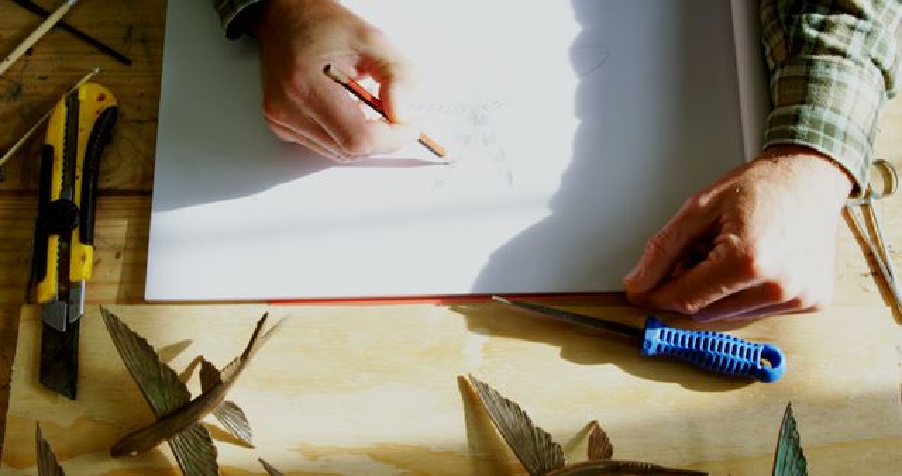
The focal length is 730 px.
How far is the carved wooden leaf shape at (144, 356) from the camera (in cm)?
58.2
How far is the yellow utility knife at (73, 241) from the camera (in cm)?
63.8
